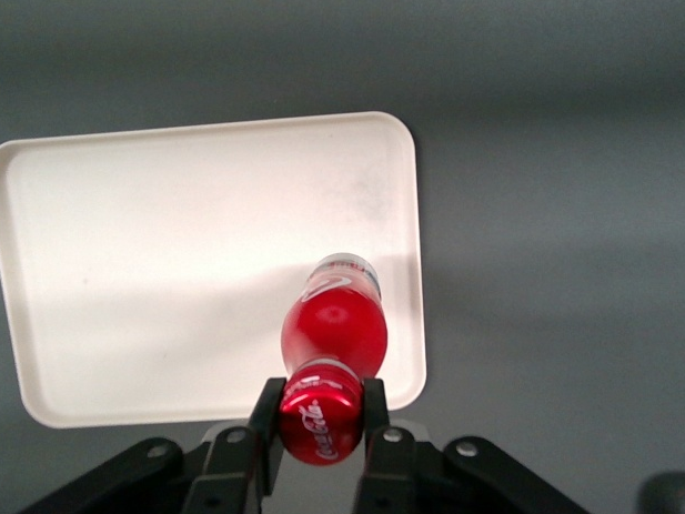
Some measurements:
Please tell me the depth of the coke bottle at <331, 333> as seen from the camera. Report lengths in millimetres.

179 mm

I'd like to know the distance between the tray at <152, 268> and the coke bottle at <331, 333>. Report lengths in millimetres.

272 mm

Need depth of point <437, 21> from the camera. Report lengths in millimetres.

360 mm

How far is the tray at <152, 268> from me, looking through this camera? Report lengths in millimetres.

391 mm

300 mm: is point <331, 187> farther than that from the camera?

yes

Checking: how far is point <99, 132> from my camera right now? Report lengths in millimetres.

377 mm

